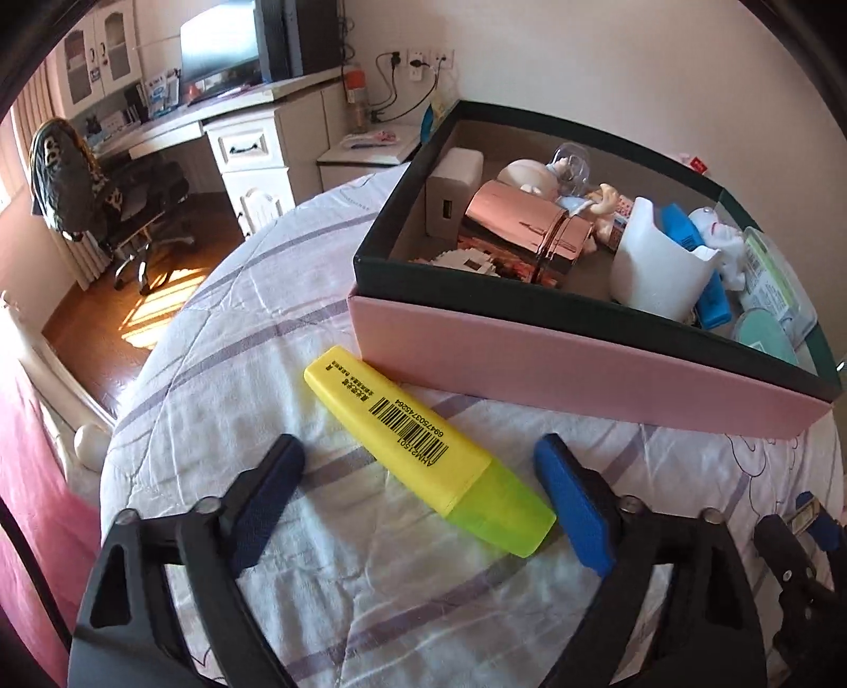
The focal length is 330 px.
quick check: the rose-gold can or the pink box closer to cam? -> The pink box.
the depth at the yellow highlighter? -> 9.8 cm.
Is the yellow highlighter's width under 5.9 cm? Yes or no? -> Yes.
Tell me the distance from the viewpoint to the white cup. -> 11.6 cm.
